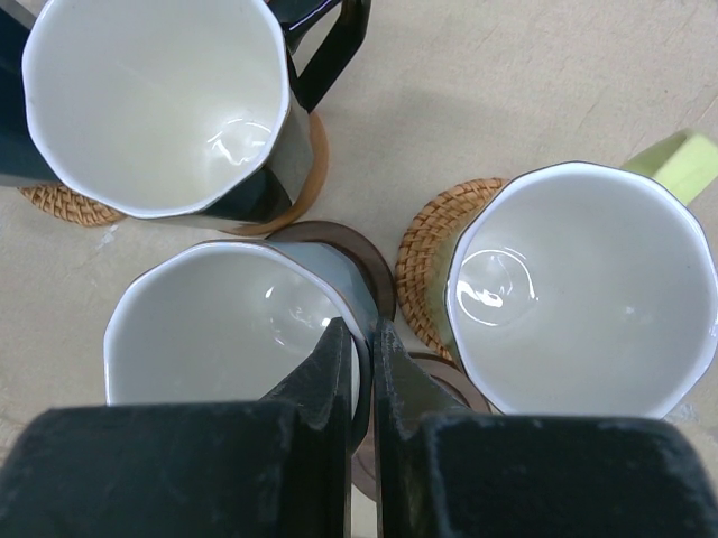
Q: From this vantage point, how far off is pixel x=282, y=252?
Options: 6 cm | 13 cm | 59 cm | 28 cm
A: 13 cm
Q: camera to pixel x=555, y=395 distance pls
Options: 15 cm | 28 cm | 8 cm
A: 15 cm
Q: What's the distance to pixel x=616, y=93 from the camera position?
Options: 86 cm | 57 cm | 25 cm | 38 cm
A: 25 cm
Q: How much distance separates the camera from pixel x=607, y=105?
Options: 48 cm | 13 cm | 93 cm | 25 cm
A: 25 cm
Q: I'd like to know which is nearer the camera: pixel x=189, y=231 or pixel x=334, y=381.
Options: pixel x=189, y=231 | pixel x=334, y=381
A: pixel x=334, y=381
